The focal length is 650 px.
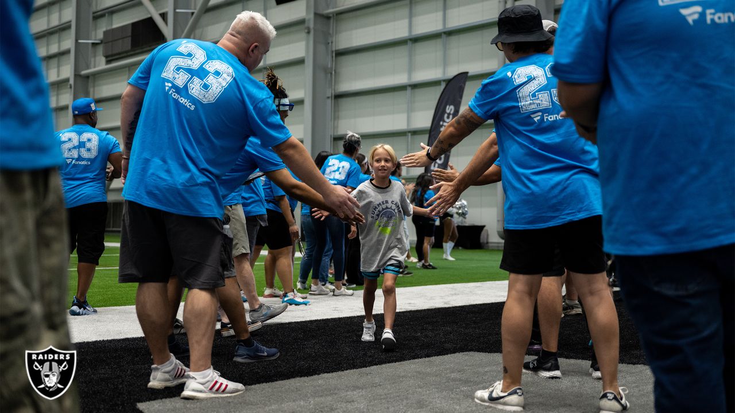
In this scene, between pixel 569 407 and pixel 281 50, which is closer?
pixel 569 407

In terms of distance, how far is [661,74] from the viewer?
154cm

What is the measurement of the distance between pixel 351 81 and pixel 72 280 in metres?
15.0

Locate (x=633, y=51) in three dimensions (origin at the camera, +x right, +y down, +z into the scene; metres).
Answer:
(0.63, -0.37, 1.57)

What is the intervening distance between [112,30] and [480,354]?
1086 inches

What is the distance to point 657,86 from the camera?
1.53 m

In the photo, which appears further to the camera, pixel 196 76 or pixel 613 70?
pixel 196 76

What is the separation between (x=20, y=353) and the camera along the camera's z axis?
117 centimetres

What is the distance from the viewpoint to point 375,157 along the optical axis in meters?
5.12

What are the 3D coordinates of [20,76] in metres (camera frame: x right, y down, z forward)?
(-0.66, -0.25, 1.24)

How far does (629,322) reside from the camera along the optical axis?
18.1ft

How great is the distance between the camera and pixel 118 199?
29828mm

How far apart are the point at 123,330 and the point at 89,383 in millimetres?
1730

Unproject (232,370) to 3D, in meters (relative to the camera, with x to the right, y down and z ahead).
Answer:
(-0.76, 0.93, 3.71)

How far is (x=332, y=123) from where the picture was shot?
2294 centimetres

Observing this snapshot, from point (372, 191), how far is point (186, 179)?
7.48 ft

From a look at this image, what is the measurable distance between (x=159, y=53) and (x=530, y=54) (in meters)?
1.84

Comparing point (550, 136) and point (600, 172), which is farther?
point (550, 136)

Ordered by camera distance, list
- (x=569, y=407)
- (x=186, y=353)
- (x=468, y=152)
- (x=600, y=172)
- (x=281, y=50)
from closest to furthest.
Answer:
(x=600, y=172) < (x=569, y=407) < (x=186, y=353) < (x=468, y=152) < (x=281, y=50)

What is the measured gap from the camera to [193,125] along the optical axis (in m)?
3.13

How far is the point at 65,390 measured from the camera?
4.14 ft

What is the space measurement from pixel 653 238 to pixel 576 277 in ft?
5.40

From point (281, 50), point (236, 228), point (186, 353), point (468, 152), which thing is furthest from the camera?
point (281, 50)
